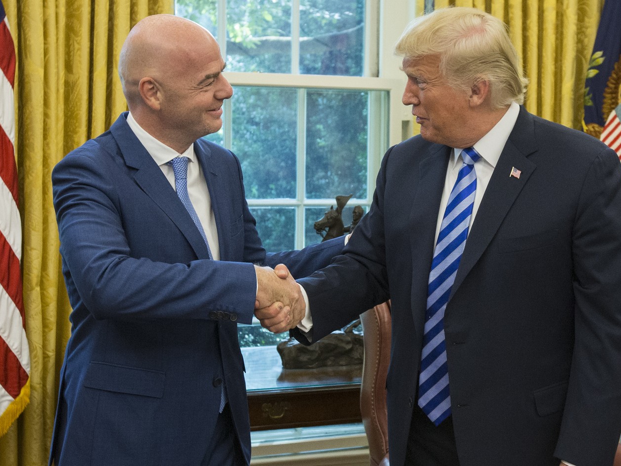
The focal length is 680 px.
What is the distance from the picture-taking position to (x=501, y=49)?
1.62 meters

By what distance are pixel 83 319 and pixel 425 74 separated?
1.03 m

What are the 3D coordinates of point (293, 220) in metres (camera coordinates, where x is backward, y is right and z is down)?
(-3.37, -0.08, -0.06)

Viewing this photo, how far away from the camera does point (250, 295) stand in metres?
1.55

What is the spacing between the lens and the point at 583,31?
3.29 metres

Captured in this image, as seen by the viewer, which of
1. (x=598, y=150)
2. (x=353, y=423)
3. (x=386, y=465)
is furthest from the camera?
(x=353, y=423)

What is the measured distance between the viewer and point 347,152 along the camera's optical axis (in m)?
3.43

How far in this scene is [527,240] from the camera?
1.49 meters

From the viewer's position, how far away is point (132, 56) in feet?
5.72

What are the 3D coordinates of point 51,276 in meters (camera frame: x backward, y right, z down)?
(-2.65, -1.01, 0.17)

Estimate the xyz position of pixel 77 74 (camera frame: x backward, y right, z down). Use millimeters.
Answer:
(-2672, -916, -624)

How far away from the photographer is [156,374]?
5.25 feet

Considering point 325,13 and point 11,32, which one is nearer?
point 11,32

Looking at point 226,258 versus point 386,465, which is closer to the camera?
point 226,258

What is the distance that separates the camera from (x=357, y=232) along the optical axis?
1.97 meters

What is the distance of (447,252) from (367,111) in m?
1.95

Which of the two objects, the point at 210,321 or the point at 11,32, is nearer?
the point at 210,321

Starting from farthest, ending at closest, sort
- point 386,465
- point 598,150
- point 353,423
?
point 353,423, point 386,465, point 598,150

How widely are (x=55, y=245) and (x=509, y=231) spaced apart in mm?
1842

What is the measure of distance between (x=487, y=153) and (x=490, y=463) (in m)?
0.70

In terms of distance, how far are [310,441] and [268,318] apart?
176 cm

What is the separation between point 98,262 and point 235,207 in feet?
1.61

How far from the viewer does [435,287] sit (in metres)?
1.60
